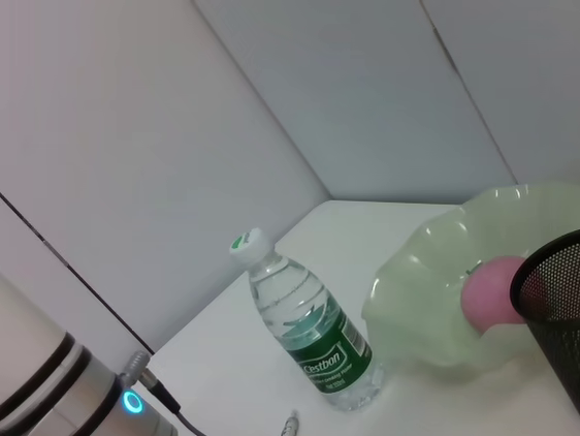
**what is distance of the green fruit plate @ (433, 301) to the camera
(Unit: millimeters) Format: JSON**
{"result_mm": 579}

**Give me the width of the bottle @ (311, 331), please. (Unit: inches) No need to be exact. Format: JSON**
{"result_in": 2}

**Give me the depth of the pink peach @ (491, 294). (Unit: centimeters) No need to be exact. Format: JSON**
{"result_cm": 48}

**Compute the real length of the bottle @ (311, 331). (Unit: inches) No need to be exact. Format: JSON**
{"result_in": 7}

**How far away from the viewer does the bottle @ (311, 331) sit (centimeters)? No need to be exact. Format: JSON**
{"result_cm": 50}

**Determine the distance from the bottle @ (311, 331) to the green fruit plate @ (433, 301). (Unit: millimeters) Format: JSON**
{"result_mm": 136}

